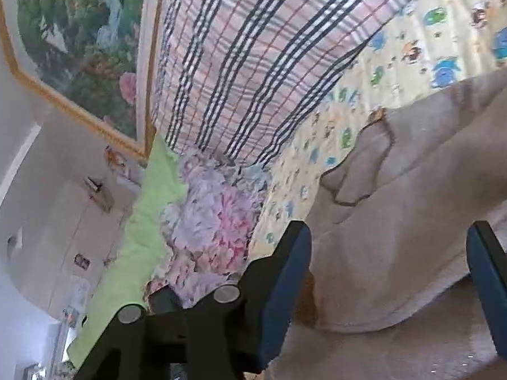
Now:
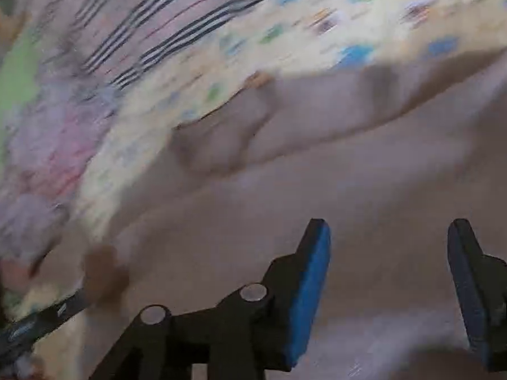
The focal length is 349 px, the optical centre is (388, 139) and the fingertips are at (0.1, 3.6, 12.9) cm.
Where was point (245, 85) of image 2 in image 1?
[368, 122]
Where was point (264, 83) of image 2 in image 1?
[382, 115]
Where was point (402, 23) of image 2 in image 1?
[472, 26]
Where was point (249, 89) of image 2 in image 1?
[372, 124]
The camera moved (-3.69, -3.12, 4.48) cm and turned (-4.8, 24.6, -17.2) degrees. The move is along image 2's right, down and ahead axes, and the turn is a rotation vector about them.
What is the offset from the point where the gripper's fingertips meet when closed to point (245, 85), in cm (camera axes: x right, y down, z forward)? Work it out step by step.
Same point in image 1: (368, 122)
Lens distortion: too large to triangulate
Estimated depth ~ 32.4 cm
Right of the camera ~ -14.2 cm
Down from the camera ~ -5.4 cm
Offset = (right, down, depth) - fingertips = (-14.2, -5.4, 32.4) - (0.1, 3.6, 12.9) = (-14.3, -9.0, 19.5) cm
Between the fingers? no
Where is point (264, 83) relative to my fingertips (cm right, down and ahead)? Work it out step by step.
Same point in image 1: (382, 115)
Lens distortion: too large to triangulate
Estimated depth ~ 31.0 cm
Right of the camera ~ -11.6 cm
Down from the camera ~ -5.3 cm
Offset = (right, down, depth) - fingertips = (-11.6, -5.3, 31.0) - (0.1, 3.6, 12.9) = (-11.7, -8.9, 18.1) cm
Between the fingers? no
